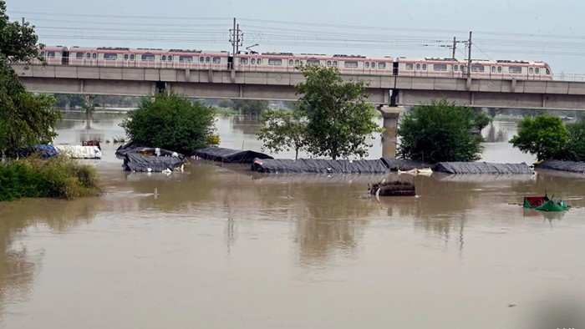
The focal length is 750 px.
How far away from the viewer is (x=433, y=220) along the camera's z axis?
27484 millimetres

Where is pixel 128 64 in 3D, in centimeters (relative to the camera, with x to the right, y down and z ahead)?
(-1333, -810, 6081)

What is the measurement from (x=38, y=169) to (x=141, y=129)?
19.5 meters

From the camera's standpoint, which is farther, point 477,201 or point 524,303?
point 477,201

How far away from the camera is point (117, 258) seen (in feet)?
65.1

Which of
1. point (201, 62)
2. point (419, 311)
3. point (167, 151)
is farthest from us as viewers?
point (201, 62)

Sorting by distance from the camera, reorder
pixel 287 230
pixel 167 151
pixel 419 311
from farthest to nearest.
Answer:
1. pixel 167 151
2. pixel 287 230
3. pixel 419 311

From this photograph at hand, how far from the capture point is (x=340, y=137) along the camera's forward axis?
1721 inches

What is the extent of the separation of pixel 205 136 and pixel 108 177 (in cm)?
1453

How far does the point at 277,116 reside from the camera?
45.6 meters

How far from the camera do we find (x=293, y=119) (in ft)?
158

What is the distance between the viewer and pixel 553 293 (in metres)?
17.7

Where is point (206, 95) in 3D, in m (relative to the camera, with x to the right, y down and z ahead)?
(-6.17, -4.97, 54.00)

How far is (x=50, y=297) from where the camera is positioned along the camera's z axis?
16.1 m

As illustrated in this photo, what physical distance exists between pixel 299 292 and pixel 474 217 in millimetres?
13350

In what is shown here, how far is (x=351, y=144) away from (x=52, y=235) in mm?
27875

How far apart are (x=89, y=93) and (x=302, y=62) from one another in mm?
17867

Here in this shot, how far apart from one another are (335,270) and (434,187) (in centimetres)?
1987

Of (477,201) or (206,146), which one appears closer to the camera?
(477,201)

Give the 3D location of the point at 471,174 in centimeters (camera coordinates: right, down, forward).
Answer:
(1073, 58, 4488)

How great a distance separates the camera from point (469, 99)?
178 feet

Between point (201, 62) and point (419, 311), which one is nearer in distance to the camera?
point (419, 311)

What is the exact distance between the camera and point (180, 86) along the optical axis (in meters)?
53.9
